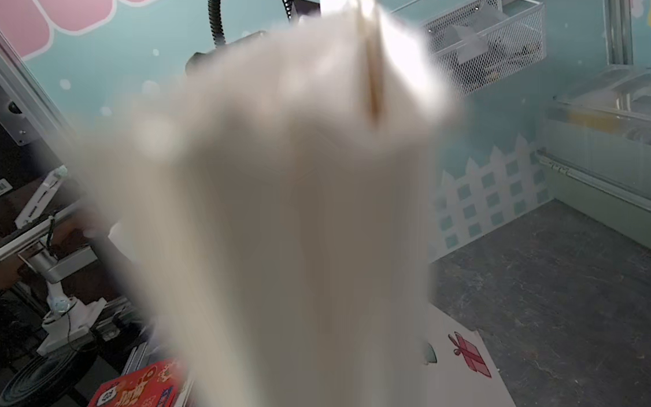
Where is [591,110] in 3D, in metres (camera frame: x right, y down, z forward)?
(0.465, -0.151, 0.623)

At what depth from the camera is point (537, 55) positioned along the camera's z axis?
608mm

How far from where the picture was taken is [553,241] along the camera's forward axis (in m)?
0.702

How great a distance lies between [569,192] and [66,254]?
1.051 meters

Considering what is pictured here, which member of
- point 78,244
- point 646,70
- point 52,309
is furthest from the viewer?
point 52,309

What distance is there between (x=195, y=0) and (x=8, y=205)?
49.9 cm

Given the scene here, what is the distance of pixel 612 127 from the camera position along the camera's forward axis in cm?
57.6

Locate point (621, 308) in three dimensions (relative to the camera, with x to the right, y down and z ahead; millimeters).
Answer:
(453, 150, 526)

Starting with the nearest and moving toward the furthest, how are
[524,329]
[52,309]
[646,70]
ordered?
[524,329] < [646,70] < [52,309]

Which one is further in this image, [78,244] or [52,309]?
[52,309]

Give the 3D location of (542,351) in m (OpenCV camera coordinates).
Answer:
(0.327, 0.208, 0.532)

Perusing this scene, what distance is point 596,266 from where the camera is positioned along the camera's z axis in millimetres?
606

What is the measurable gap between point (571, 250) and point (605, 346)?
0.214 metres

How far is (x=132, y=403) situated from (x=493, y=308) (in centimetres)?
75.6

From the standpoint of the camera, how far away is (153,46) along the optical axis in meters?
0.701

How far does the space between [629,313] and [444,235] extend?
40.8 centimetres

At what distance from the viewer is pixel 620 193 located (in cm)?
57.9

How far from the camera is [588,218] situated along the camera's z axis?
0.707 meters

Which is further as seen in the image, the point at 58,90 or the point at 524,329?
the point at 58,90

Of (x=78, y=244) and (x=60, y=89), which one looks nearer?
(x=60, y=89)

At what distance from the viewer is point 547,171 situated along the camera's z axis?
2.554 ft

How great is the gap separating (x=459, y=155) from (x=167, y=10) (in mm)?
583

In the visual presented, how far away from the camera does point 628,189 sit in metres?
0.569
